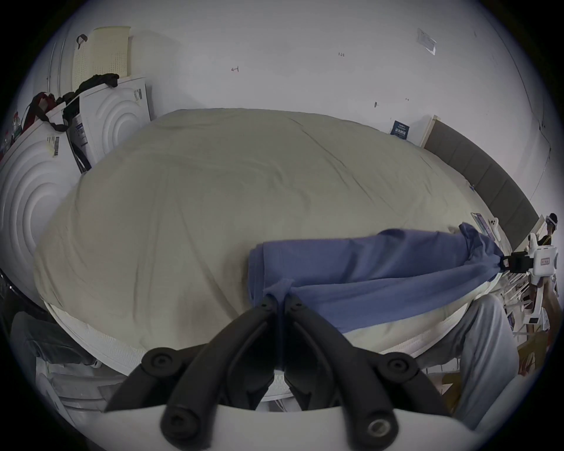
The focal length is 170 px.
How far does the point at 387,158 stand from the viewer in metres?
0.494

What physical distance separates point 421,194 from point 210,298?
0.555 metres

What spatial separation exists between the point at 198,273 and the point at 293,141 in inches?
16.68

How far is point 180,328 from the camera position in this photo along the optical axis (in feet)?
0.413

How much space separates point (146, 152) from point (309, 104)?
970 mm

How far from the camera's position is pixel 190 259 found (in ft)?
0.580

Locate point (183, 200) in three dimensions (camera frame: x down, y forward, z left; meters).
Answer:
(-0.041, 0.237, 0.160)

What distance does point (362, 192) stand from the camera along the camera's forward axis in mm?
312

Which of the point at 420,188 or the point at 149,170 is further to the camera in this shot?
the point at 420,188

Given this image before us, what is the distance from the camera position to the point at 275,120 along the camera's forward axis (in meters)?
0.598

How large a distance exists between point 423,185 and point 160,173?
752mm

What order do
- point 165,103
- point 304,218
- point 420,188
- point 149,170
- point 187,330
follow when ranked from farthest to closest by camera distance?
point 165,103 > point 420,188 > point 149,170 > point 304,218 > point 187,330

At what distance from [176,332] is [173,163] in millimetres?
341

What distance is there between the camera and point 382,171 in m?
0.403

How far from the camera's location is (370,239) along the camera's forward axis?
0.202 m

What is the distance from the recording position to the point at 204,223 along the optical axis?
0.698 ft

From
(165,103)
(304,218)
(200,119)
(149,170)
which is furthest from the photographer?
(165,103)

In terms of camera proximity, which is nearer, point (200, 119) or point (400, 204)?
point (400, 204)

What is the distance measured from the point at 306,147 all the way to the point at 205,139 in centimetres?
28.8

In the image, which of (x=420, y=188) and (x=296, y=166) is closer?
(x=296, y=166)

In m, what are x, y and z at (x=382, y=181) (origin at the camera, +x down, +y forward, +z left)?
(-0.113, 0.363, -0.252)

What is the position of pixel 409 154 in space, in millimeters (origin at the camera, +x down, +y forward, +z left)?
(-360, 630, -636)

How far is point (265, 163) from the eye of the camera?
1.090 ft
